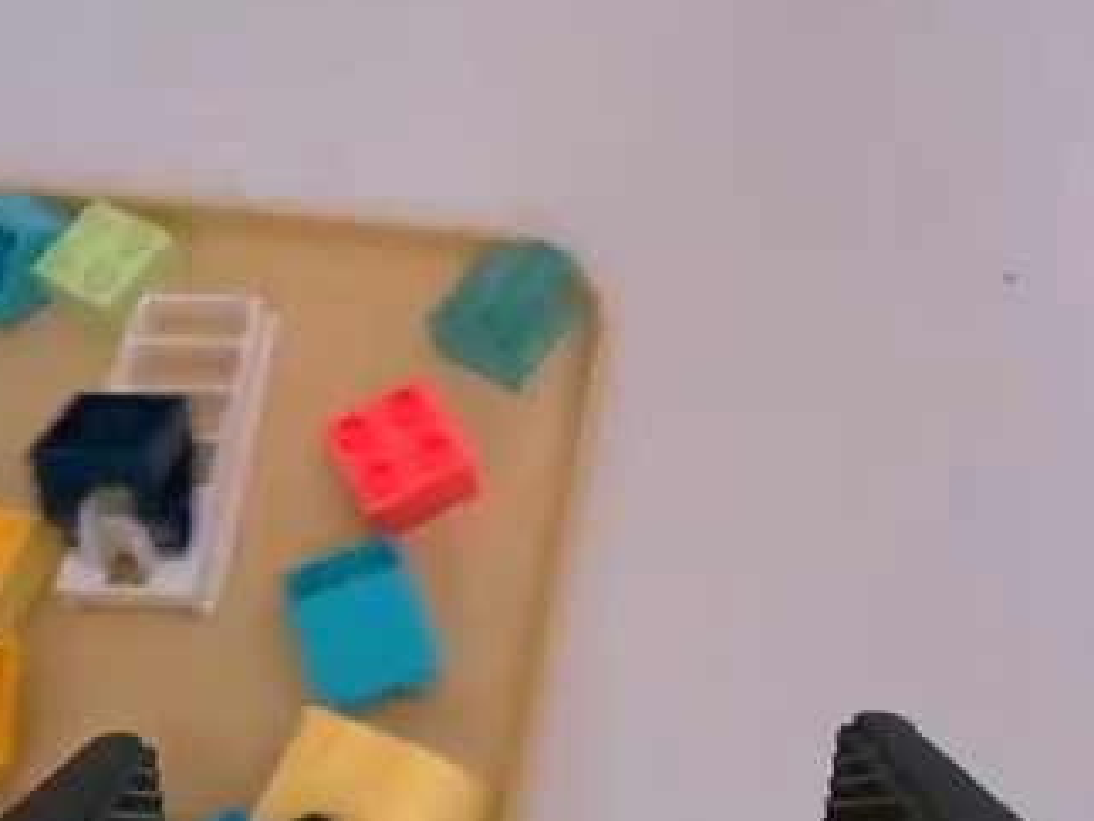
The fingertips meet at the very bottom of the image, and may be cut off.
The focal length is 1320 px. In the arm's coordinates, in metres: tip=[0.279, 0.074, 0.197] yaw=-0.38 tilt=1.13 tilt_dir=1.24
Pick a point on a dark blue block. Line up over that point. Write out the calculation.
Dark blue block: pixel (116, 461)
Going straight down, the gripper lands: below the image
Offset right in the image ≈ -0.114 m
Offset up in the image ≈ 0.146 m
Image right, in the arm's axes = (cos(yaw), sin(yaw)) = (cos(-0.38), sin(-0.38)) = (0.929, -0.371)
Image up, in the arm's axes = (-sin(yaw), cos(yaw)) = (0.371, 0.929)
Move = offset right · image right + offset up · image up = -0.114 · (0.929, -0.371) + 0.146 · (0.371, 0.929) = (-0.052, 0.178) m
New position = tip + move = (0.279, 0.074) + (-0.052, 0.178) = (0.227, 0.252) m
Length of the move = √((-0.052)² + 0.178²) = 0.185 m
Lined up before the move (within 0.02 m)? 0.185 ≥ 0.02, so no
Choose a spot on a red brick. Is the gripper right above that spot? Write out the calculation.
Red brick: pixel (403, 457)
Going straight down, the gripper lands: below the image
Offset right in the image ≈ -0.047 m
Offset up in the image ≈ 0.162 m
Image right, in the arm's axes = (cos(yaw), sin(yaw)) = (cos(-0.38), sin(-0.38)) = (0.929, -0.371)
Image up, in the arm's axes = (-sin(yaw), cos(yaw)) = (0.371, 0.929)
Move = offset right · image right + offset up · image up = -0.047 · (0.929, -0.371) + 0.162 · (0.371, 0.929) = (0.016, 0.168) m
New position = tip + move = (0.279, 0.074) + (0.016, 0.168) = (0.295, 0.242) m
Length of the move = √(0.016² + 0.168²) = 0.169 m
Lined up (within 0.02 m)? 0.169 ≥ 0.02, so no
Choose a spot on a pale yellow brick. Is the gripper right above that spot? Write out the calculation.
Pale yellow brick: pixel (369, 805)
Going straight down, the gripper lands: below the image
Offset right in the image ≈ -0.052 m
Offset up in the image ≈ 0.070 m
Image right, in the arm's axes = (cos(yaw), sin(yaw)) = (cos(-0.38), sin(-0.38)) = (0.929, -0.371)
Image up, in the arm's axes = (-sin(yaw), cos(yaw)) = (0.371, 0.929)
Move = offset right · image right + offset up · image up = -0.052 · (0.929, -0.371) + 0.070 · (0.371, 0.929) = (-0.022, 0.084) m
New position = tip + move = (0.279, 0.074) + (-0.022, 0.084) = (0.257, 0.158) m
Length of the move = √((-0.022)² + 0.084²) = 0.087 m
Lined up (within 0.02 m)? 0.087 ≥ 0.02, so no
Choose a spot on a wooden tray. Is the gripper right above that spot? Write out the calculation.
Wooden tray: pixel (535, 626)
Going straight down, the gripper lands: below the image
Offset right in the image ≈ -0.014 m
Offset up in the image ≈ 0.121 m
Image right, in the arm's axes = (cos(yaw), sin(yaw)) = (cos(-0.38), sin(-0.38)) = (0.929, -0.371)
Image up, in the arm's axes = (-sin(yaw), cos(yaw)) = (0.371, 0.929)
Move = offset right · image right + offset up · image up = -0.014 · (0.929, -0.371) + 0.121 · (0.371, 0.929) = (0.032, 0.118) m
New position = tip + move = (0.279, 0.074) + (0.032, 0.118) = (0.311, 0.192) m
Length of the move = √(0.032² + 0.118²) = 0.122 m
Lined up (within 0.02 m)? 0.122 ≥ 0.02, so no
